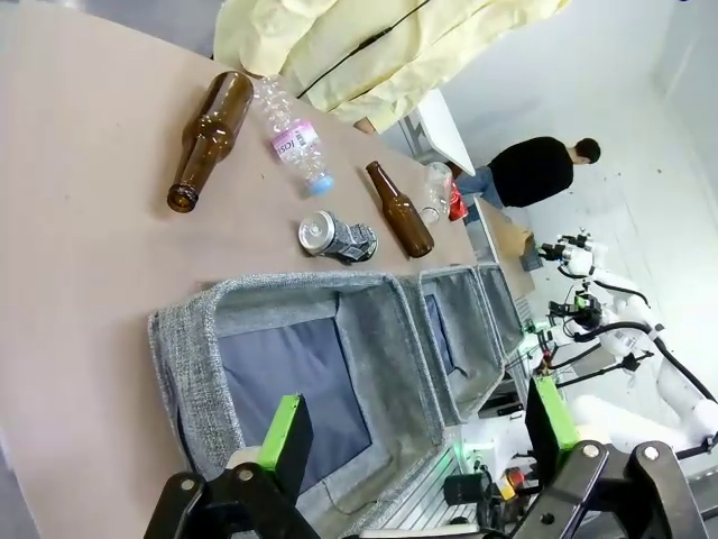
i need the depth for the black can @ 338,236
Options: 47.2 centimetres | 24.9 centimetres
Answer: 47.2 centimetres
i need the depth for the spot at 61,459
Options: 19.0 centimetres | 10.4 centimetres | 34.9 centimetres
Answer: 19.0 centimetres
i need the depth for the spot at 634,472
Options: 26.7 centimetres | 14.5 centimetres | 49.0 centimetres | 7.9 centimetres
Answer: 7.9 centimetres
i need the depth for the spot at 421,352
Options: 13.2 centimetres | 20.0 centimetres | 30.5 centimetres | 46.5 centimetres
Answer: 46.5 centimetres
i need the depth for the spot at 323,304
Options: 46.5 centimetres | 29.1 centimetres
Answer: 46.5 centimetres
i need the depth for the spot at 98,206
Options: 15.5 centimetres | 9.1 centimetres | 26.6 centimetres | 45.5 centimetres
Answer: 26.6 centimetres
